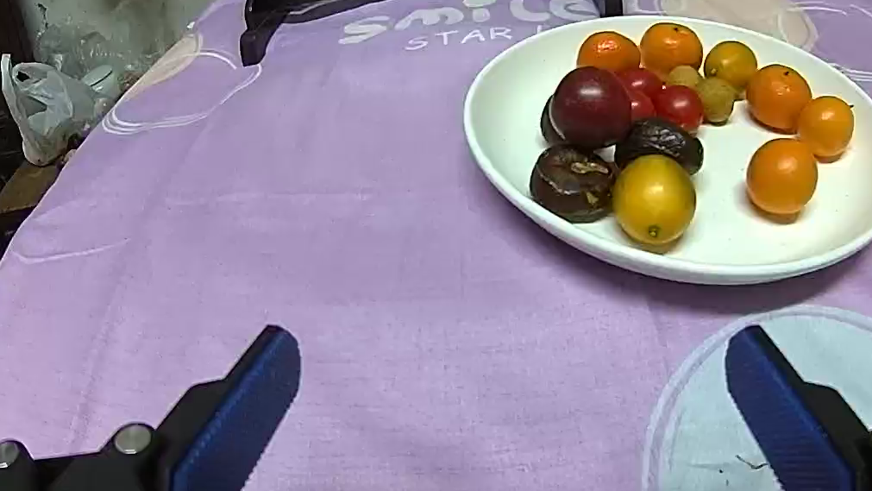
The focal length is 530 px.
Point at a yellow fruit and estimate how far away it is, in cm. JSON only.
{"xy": [651, 196], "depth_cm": 22.0}
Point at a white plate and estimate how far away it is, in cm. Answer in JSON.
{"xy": [728, 242], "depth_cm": 23.6}
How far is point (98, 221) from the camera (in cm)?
26.0
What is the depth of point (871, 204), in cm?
22.5
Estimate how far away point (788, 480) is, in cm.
7.5
